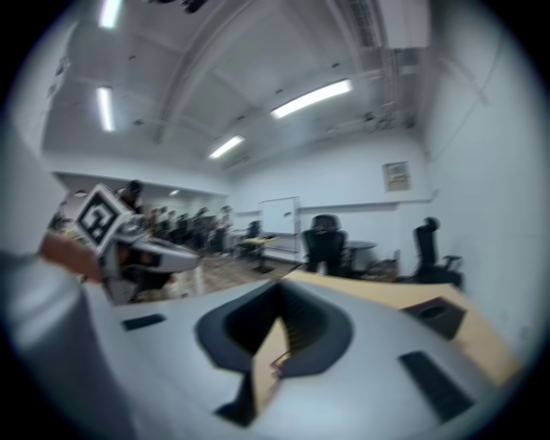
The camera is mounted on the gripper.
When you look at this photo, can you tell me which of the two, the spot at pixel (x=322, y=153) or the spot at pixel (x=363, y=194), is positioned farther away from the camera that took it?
The spot at pixel (x=322, y=153).

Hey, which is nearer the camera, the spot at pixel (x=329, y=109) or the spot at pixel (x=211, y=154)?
The spot at pixel (x=329, y=109).

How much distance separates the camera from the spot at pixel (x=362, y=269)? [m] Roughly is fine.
2.3 meters.

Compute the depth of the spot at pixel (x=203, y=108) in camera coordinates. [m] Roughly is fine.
2.0 meters.

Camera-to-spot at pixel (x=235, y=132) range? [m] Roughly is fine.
2.8 meters.

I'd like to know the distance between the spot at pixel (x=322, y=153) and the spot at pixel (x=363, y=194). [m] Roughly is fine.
1.3 meters.

